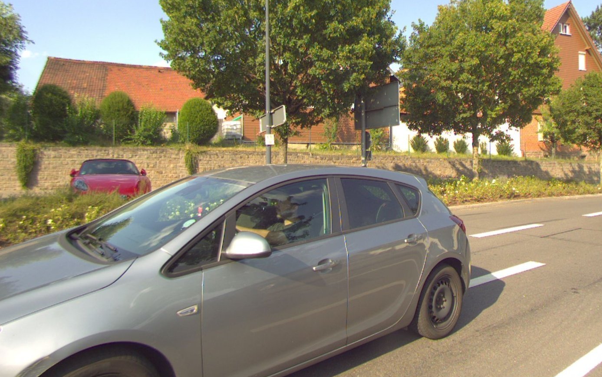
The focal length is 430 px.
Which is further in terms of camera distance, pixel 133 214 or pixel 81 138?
pixel 81 138

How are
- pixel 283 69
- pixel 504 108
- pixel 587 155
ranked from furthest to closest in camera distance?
pixel 587 155
pixel 504 108
pixel 283 69

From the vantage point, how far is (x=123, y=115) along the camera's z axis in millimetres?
21586

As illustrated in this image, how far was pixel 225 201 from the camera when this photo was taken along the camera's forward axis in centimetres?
272

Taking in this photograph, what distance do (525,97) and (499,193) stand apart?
4.38 m

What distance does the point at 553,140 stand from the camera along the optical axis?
33.6 metres

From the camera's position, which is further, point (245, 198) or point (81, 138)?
point (81, 138)

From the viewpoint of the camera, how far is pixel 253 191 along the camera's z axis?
2722 millimetres

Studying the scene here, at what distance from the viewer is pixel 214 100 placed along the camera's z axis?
13.4 m

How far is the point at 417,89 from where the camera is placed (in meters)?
17.5

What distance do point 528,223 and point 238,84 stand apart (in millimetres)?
8664

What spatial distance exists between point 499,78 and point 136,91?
31.5 m

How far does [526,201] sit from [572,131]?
10991mm

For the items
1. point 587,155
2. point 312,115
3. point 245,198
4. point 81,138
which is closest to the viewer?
point 245,198

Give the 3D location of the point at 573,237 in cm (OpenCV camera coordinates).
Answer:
(554, 96, 844)

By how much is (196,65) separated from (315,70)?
3458 millimetres

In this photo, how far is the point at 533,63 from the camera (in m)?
17.1

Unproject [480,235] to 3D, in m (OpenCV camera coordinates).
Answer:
(3.70, 0.92, 8.70)

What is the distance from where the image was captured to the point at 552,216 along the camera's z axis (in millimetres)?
11801

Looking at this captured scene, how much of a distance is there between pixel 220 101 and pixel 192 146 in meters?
9.98

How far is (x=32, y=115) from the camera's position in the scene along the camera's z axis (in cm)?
2054

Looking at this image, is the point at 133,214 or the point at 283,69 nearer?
the point at 133,214

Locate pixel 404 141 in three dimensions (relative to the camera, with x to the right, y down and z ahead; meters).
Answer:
(7.28, -3.20, 29.64)
